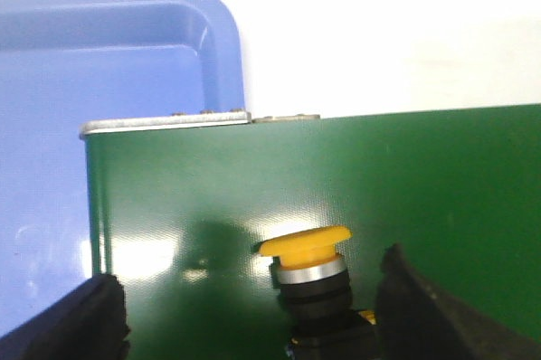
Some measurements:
To center the gripper's aim on the blue tray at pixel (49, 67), which vertical direction in the camera picture?
A) up B) down
Answer: A)
How far is the yellow-orange cap from the end effector fingertips?
A) 30.9 cm B) 15.0 cm C) 7.3 cm
Answer: C)
what's the forward distance to the blue tray from the fingertips along the gripper's pointing direction
A) 18.0 cm B) 5.9 cm C) 10.3 cm
Answer: A)
Is the tool tip left of the blue tray?
A) Yes B) No
Answer: B)
